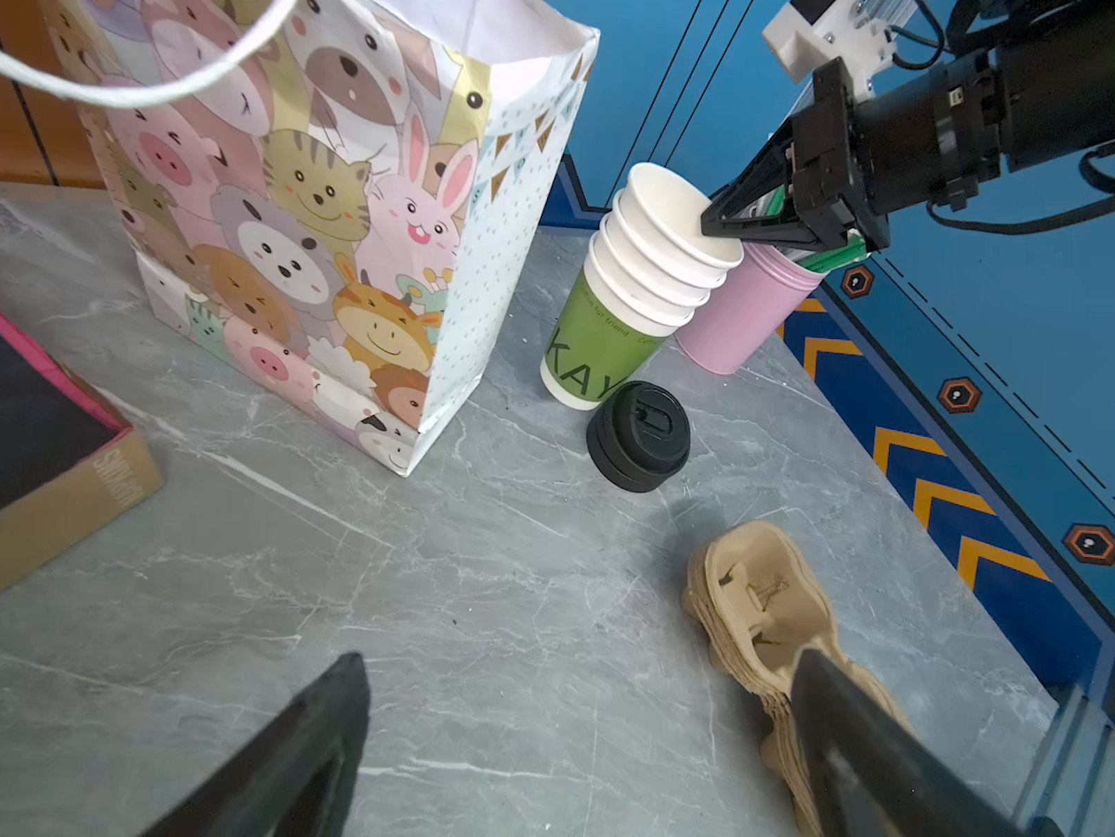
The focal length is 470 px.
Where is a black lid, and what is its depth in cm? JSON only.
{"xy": [639, 431], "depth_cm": 40.6}
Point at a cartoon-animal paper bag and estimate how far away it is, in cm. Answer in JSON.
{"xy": [328, 196], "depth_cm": 20.9}
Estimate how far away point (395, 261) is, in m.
0.220
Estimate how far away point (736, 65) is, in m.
0.593
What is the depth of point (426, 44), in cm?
16.1
